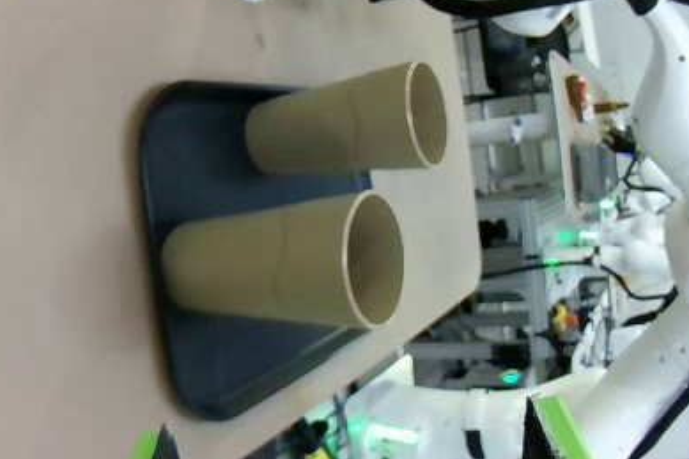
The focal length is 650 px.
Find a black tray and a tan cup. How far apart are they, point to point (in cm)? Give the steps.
Black tray: at (231, 362), depth ≈ 50.6 cm
Tan cup: at (321, 263), depth ≈ 36.4 cm
Difference in the image plane ≈ 12.3 cm
Depth difference = 50.6 - 36.4 = 14.2 cm
Total distance = √(difference in the image plane² + depth difference²) = √(12.3² + 14.2²) = 18.8 cm
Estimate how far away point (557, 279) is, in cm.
223.1
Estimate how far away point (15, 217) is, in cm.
35.3
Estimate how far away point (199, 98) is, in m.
0.505
